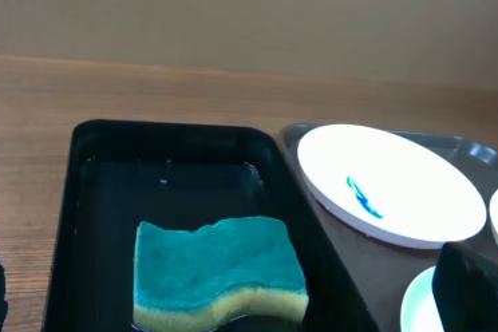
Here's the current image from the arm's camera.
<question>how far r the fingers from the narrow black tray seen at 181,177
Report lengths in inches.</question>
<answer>Approximately 12.2 inches</answer>
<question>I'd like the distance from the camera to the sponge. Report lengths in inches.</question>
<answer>Approximately 10.9 inches</answer>
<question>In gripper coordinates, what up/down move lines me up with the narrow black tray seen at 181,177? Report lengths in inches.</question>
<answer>6.2 inches down</answer>
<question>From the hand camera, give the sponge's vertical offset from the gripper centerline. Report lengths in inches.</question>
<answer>5.6 inches down</answer>
